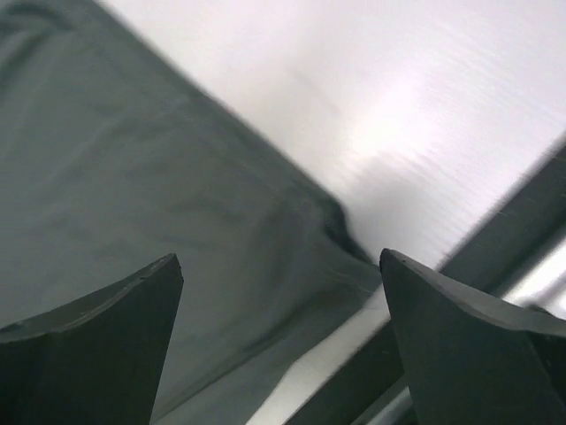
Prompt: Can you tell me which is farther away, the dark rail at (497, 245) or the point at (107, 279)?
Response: point at (107, 279)

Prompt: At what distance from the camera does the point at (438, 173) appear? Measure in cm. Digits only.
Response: 20.4

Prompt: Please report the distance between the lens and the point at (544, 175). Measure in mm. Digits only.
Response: 191

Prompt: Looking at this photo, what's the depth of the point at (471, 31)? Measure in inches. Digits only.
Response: 7.7

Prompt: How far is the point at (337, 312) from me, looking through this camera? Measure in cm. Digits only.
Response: 22.7

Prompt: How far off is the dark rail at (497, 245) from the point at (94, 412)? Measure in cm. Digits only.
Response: 21.0

